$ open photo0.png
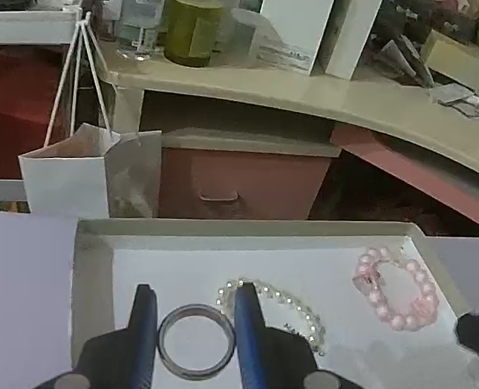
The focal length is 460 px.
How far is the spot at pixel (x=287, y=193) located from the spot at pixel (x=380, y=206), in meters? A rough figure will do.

approx. 0.37 metres

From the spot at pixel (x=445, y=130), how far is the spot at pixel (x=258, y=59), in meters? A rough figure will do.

approx. 0.34 metres

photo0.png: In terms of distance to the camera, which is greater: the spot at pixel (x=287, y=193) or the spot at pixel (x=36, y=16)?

the spot at pixel (x=287, y=193)

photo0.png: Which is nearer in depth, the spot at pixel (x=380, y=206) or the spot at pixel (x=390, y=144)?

the spot at pixel (x=390, y=144)

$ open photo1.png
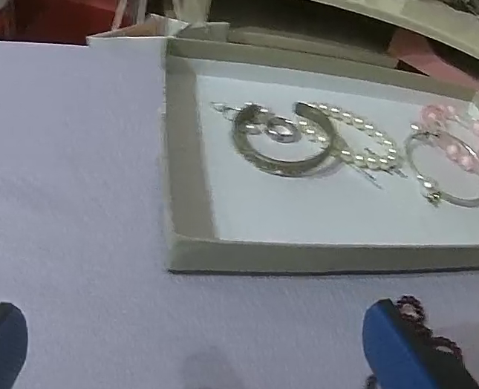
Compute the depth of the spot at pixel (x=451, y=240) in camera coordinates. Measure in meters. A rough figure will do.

approx. 0.27 metres

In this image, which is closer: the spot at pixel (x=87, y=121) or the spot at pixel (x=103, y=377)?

the spot at pixel (x=103, y=377)

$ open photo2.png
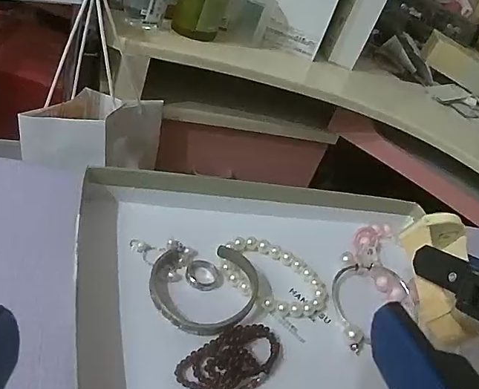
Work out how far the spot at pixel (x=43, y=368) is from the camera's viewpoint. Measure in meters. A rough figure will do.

approx. 0.21 metres

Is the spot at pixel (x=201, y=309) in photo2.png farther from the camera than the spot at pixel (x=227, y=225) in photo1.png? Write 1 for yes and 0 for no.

1

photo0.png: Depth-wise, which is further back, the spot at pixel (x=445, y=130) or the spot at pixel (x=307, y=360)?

the spot at pixel (x=445, y=130)

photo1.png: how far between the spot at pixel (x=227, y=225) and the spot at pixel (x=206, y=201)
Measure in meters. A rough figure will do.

approx. 0.02 metres

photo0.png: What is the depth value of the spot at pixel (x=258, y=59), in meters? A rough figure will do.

approx. 0.72 metres

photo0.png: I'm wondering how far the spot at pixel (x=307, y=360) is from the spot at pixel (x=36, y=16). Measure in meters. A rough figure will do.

approx. 0.51 metres

